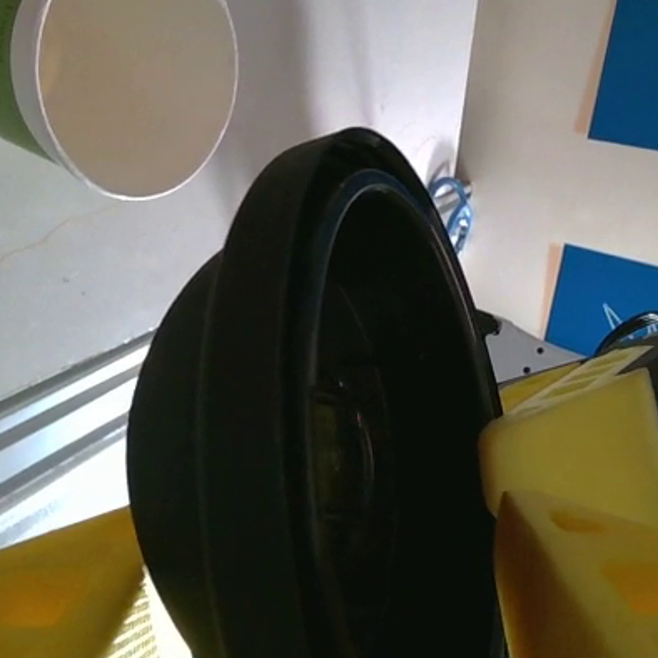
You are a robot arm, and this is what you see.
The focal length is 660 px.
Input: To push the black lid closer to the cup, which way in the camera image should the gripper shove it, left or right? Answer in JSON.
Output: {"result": "left"}
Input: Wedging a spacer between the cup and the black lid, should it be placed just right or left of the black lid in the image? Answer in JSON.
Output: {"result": "left"}
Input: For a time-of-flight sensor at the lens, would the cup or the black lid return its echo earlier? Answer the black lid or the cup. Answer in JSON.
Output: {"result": "the black lid"}
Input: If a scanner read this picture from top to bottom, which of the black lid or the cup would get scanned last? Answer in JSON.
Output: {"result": "the black lid"}
